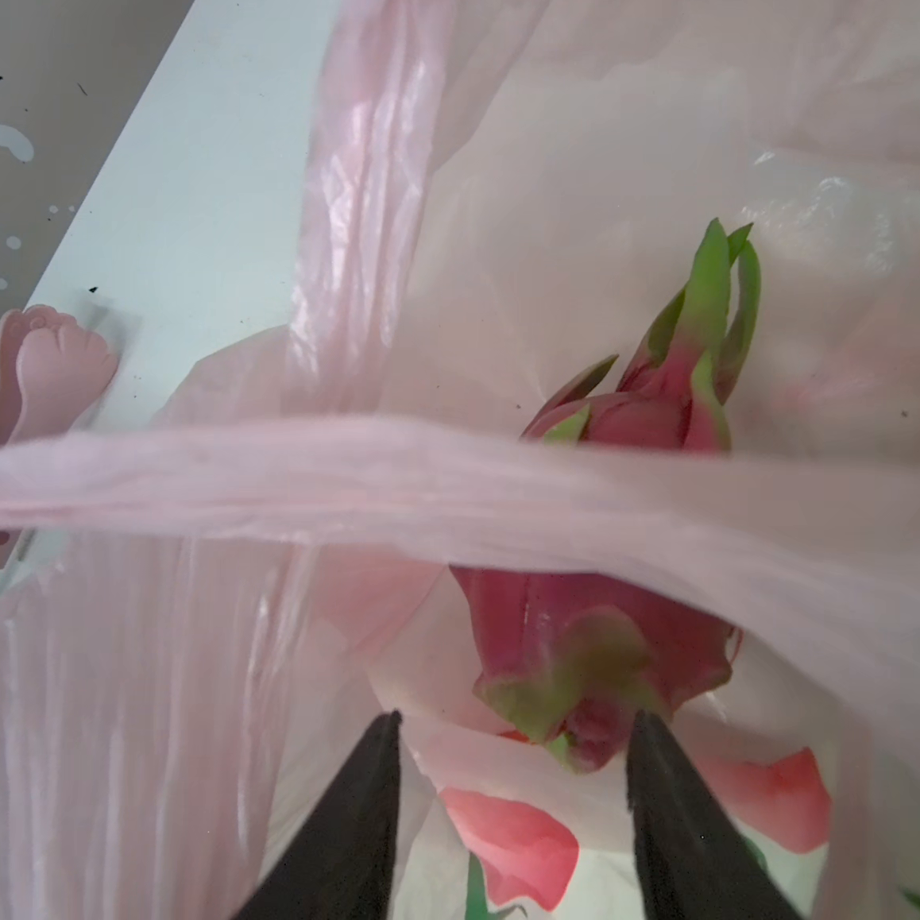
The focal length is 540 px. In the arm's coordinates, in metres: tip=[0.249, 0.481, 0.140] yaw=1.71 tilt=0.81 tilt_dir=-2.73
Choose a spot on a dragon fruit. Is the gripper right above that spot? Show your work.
Dragon fruit: at (590, 650)
Spot straight below the gripper: (560, 701)
Gap right in the picture: about 0.009 m
Gap up in the picture: about 0.012 m
Picture right, in the arm's axes = (cos(yaw), sin(yaw)) = (cos(1.71), sin(1.71)) = (-0.139, 0.990)
Picture up, in the arm's axes = (-sin(yaw), cos(yaw)) = (-0.990, -0.139)
Move = gap right * picture right + gap up * picture up = 0.009 * (-0.139, 0.990) + 0.012 * (-0.990, -0.139) = (-0.013, 0.007) m
New position = tip + move = (0.249, 0.481) + (-0.013, 0.007) = (0.236, 0.488) m
Distance to move = sqrt((-0.013)^2 + 0.007^2) = 0.015 m
Lined up (within 0.02 m)? 0.015 < 0.02, so yes
